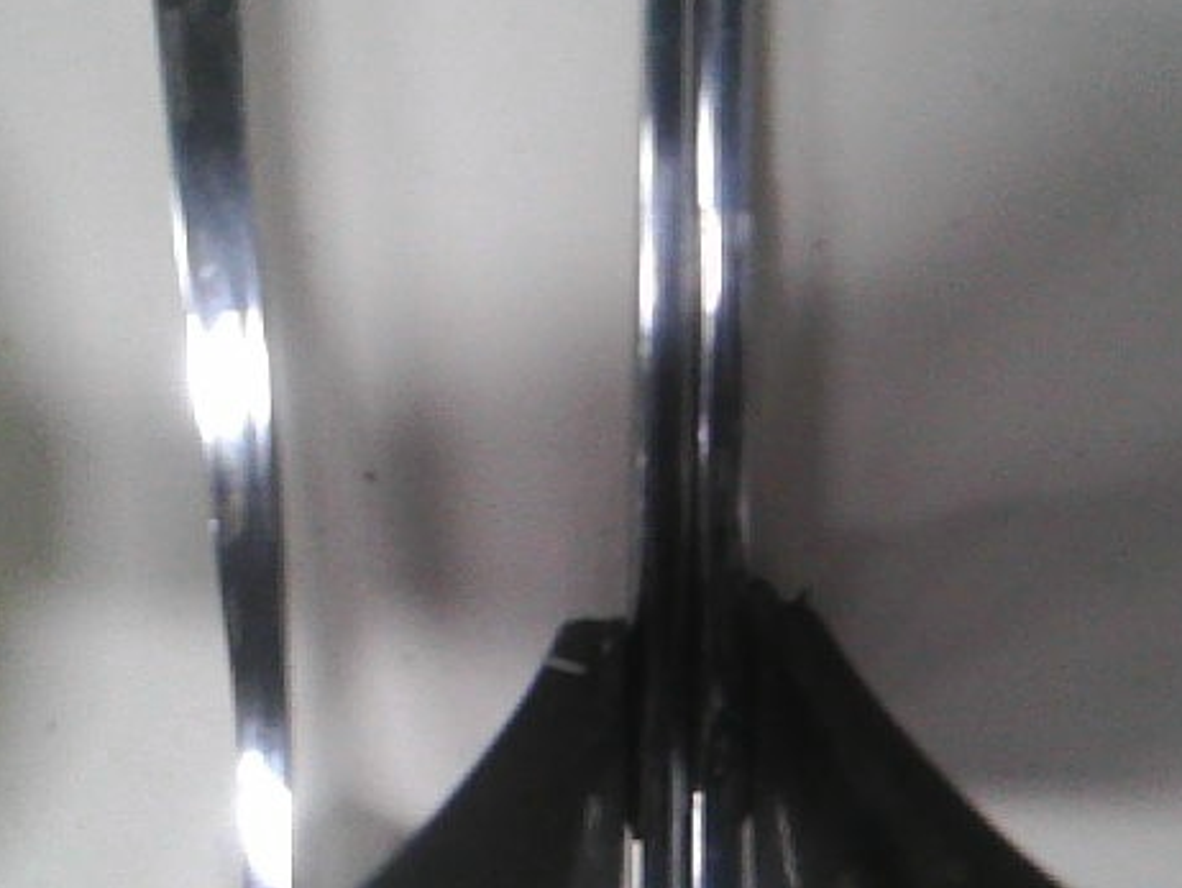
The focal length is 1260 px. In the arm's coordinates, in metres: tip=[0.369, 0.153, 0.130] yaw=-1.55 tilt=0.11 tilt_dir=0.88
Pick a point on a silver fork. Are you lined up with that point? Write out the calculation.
Silver fork: at (216, 149)
Where the gripper would land: (709, 682)
Offset right in the picture ≈ -0.043 m
Offset up in the picture ≈ 0.052 m
Picture right, in the arm's axes = (cos(yaw), sin(yaw)) = (cos(-1.55), sin(-1.55)) = (0.021, -1.000)
Picture up, in the arm's axes = (-sin(yaw), cos(yaw)) = (1.000, 0.021)
Move = offset right × picture right + offset up × picture up = -0.043 × (0.021, -1.000) + 0.052 × (1.000, 0.021) = (0.051, 0.044) m
Target = tip + move = (0.369, 0.153) + (0.051, 0.044) = (0.420, 0.197) m
Distance to move = √(0.051² + 0.044²) = 0.067 m
Lined up (within 0.02 m)? 0.067 ≥ 0.02, so no
